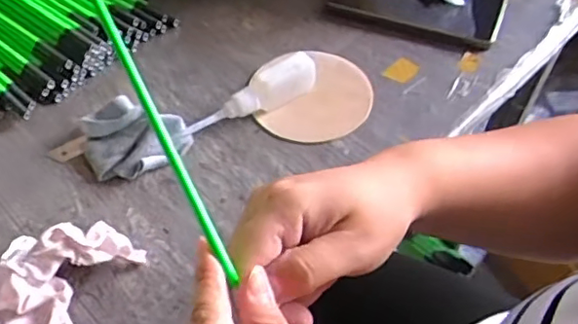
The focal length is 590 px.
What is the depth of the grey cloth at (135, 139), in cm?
49.1
